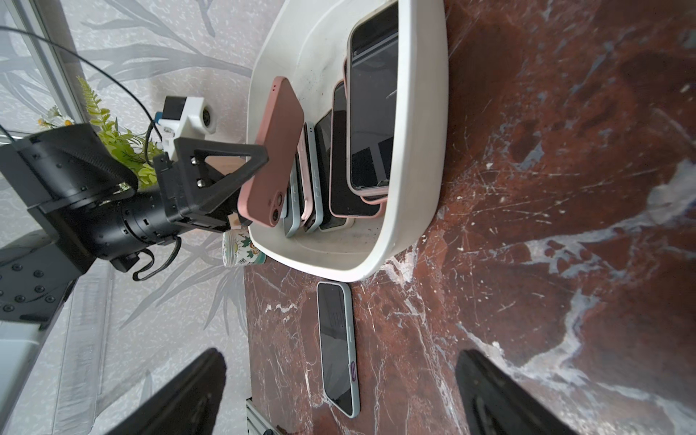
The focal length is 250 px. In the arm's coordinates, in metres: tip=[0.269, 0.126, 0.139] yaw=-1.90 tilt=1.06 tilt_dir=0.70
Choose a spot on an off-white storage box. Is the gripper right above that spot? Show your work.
Off-white storage box: at (422, 150)
Going straight down, the gripper lands at: (504, 299)
Gap right in the image ≈ -0.023 m
Gap up in the image ≈ 0.092 m
Image right, in the arm's axes = (cos(yaw), sin(yaw)) = (cos(-1.90), sin(-1.90)) = (-0.323, -0.946)
Image up, in the arm's axes = (-sin(yaw), cos(yaw)) = (0.946, -0.323)
Move = gap right * image right + gap up * image up = -0.023 * (-0.323, -0.946) + 0.092 * (0.946, -0.323) = (0.094, -0.008) m
Target = tip + move = (0.269, 0.126) + (0.094, -0.008) = (0.363, 0.118) m
Length of the move = sqrt(0.094^2 + (-0.008)^2) = 0.094 m
Lined up (within 0.02 m)? 0.094 >= 0.02, so no
